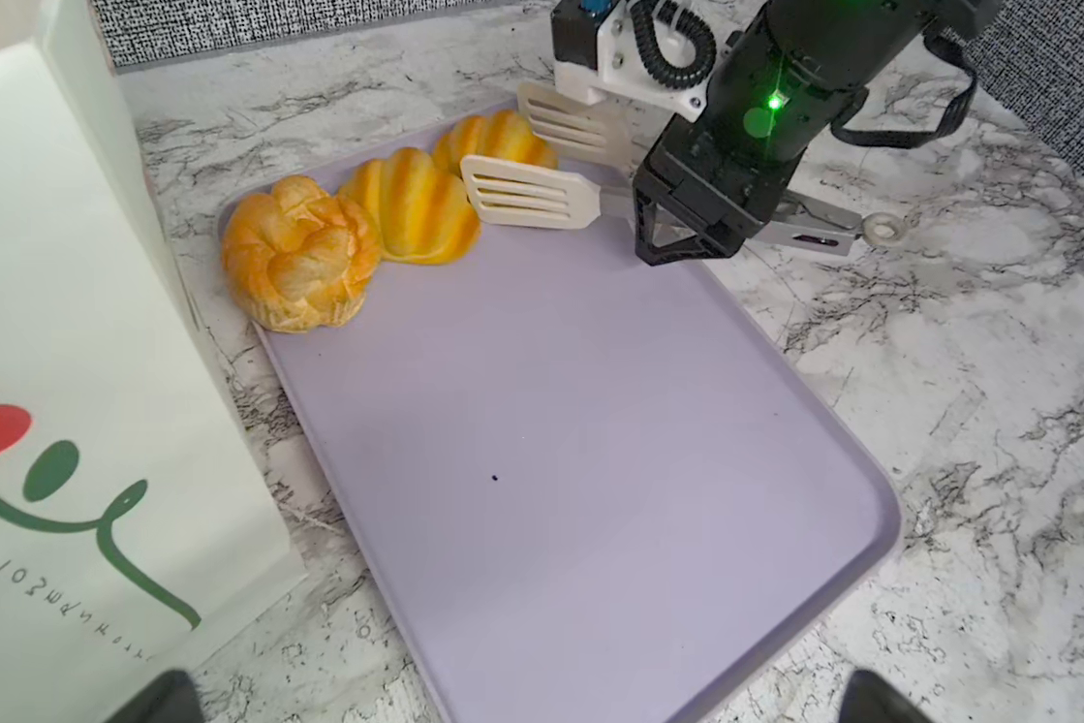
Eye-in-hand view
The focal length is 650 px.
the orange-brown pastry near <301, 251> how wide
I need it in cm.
To grasp the orange-brown pastry near <301, 251>, the gripper must open about 8.2 centimeters.

